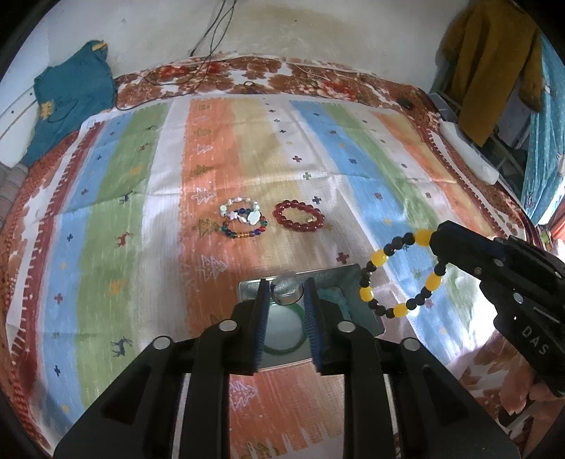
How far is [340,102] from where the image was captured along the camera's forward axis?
696mm

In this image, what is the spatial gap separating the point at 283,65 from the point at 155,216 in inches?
32.24

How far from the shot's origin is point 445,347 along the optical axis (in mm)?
248

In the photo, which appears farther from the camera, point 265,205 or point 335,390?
point 265,205

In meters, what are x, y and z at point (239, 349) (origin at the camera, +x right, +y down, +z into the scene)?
(-0.017, 0.042, 0.069)

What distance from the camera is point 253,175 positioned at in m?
0.383

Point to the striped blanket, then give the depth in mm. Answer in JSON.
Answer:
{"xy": [371, 191], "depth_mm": 418}

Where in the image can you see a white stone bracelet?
(241,211)

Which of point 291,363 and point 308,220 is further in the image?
point 308,220

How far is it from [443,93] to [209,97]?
1311 millimetres

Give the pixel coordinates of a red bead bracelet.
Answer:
(299, 220)

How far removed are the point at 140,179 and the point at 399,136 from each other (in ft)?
2.541

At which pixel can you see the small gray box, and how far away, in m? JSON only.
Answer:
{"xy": [354, 282], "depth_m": 0.246}

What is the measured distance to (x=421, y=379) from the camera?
46 mm

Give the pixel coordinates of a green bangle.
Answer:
(284, 348)

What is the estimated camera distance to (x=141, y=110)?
0.471m

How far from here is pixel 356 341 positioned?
0.067 metres

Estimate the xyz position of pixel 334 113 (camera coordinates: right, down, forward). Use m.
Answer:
(0.159, -0.394, 0.624)

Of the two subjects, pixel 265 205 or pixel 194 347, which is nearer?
pixel 194 347

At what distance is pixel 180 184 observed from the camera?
342 millimetres

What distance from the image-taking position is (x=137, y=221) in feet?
0.932

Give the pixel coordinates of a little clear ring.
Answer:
[288,291]

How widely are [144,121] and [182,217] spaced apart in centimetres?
37.8
